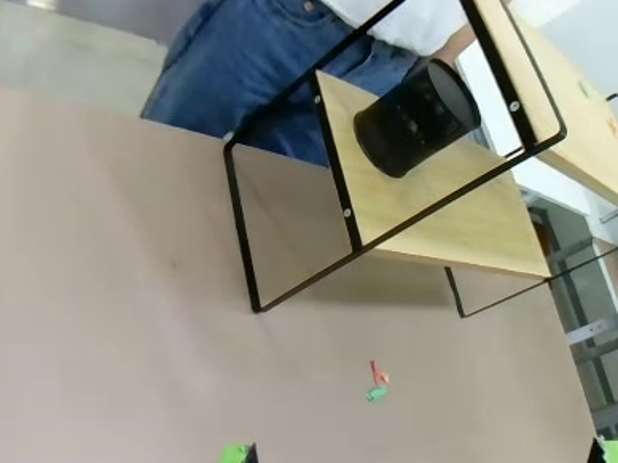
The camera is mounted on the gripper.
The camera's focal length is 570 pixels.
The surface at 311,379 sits 637 mm from the camera.
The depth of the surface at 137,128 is 649 mm.
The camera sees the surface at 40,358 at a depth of 440 mm.
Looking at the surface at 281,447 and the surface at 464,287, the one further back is the surface at 464,287.
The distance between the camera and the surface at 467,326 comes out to 913 mm.
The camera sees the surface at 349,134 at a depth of 576 mm.
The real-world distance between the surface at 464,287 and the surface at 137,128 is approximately 593 mm.
